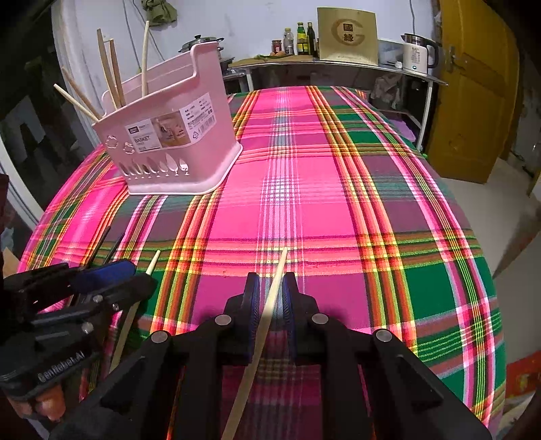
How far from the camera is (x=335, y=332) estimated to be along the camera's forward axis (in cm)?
6.8

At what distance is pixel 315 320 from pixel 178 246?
0.411ft

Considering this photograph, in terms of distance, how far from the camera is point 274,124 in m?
0.280

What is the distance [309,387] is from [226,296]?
0.249 feet

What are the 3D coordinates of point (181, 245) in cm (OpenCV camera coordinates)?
(-7.2, 1.5, 15.8)

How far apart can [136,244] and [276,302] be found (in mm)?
141

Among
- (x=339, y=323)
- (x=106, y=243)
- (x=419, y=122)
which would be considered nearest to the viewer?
(x=339, y=323)

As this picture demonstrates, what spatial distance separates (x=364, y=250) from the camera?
0.132m

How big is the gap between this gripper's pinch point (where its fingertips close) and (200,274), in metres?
0.051

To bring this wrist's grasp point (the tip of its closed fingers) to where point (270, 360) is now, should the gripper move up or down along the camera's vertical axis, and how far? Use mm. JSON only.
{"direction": "down", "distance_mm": 37}

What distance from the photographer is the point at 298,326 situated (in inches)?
2.99

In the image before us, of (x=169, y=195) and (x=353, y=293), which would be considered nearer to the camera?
(x=353, y=293)

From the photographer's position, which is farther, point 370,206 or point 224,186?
point 224,186

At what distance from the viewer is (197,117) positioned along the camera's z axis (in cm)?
15.3

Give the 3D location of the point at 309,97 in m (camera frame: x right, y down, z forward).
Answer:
(0.082, -0.263, 0.359)

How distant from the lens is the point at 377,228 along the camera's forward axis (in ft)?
0.462

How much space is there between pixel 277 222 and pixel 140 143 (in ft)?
0.499

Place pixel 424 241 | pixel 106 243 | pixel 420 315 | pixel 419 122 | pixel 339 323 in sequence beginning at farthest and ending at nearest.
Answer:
1. pixel 419 122
2. pixel 106 243
3. pixel 424 241
4. pixel 420 315
5. pixel 339 323

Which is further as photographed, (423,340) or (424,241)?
(424,241)

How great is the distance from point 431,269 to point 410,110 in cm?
146.7

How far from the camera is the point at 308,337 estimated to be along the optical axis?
0.071 meters

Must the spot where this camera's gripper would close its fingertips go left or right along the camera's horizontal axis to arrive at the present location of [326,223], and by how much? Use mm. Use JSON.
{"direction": "right", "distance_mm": 42}

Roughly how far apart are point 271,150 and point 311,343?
209mm

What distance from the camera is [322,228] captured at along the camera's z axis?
14.9 centimetres

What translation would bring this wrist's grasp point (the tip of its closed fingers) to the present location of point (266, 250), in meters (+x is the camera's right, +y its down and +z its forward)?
(-0.003, -0.021, 0.015)

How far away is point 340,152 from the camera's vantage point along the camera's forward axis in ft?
0.686

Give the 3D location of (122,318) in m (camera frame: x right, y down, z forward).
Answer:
(-0.115, 0.071, 0.122)
